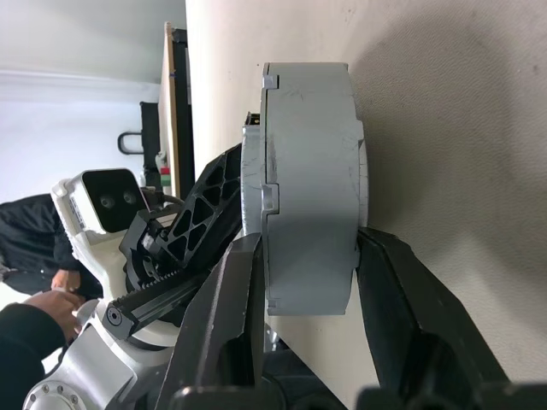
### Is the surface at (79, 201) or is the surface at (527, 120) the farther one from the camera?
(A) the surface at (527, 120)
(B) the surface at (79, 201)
(B) the surface at (79, 201)

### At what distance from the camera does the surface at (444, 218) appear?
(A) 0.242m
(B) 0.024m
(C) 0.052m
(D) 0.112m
(D) 0.112m

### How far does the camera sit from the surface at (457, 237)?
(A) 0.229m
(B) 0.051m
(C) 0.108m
(C) 0.108m

